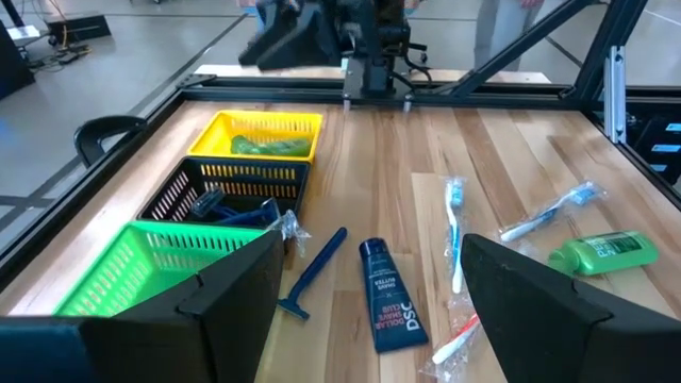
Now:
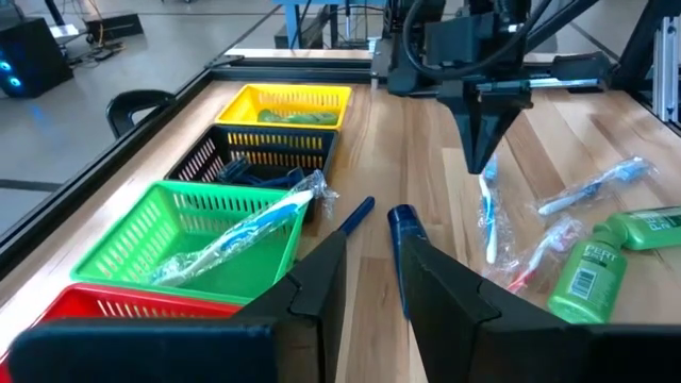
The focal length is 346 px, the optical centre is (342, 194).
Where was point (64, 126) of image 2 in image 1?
[26, 134]
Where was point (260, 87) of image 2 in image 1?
[232, 114]
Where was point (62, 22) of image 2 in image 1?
[21, 24]
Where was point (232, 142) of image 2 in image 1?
[205, 173]
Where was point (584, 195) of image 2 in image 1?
[542, 221]
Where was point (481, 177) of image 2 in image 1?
[448, 203]
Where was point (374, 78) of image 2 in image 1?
[346, 99]
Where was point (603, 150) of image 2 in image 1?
[560, 173]
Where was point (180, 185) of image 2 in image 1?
[153, 225]
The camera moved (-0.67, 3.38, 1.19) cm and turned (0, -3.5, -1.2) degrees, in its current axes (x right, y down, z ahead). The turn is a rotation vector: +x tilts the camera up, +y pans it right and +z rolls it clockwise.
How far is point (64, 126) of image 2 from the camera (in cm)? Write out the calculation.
Same point in image 1: (26, 134)
Lens distortion: small
With the camera's turn undone = (26, 134) rotated by (0, 3.5, 1.2) degrees = (64, 131)
Parallax in y = 131 − 126 = 5 px, too small to triangulate
Depth ≈ 240.1 cm
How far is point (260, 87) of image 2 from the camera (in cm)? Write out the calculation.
Same point in image 1: (232, 114)
Lens distortion: small
With the camera's turn undone = (232, 114) rotated by (0, 3.5, 1.2) degrees = (257, 113)
Parallax in y = 113 − 87 = 26 px
Pixels from centre = 113 − 194 = -81 px
Depth = (focal length × move down − pixels from centre × move ahead) ÷ parallax = (346 × 3.38 − (-81) × 1.19) ÷ 26 = (1169.48 − (-96.39)) ÷ 26 = 1265.87 ÷ 26 = 48.7 cm
